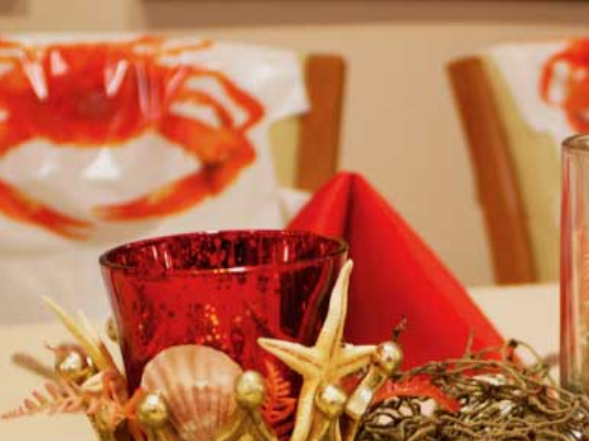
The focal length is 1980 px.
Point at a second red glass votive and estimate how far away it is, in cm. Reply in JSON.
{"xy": [219, 291], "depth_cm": 75.4}
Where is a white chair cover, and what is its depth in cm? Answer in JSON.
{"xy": [73, 153], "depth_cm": 149.4}
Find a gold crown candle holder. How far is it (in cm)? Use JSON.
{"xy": [216, 408], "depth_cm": 75.3}
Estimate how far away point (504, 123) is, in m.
1.667
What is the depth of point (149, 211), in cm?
153.1
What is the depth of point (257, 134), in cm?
155.8
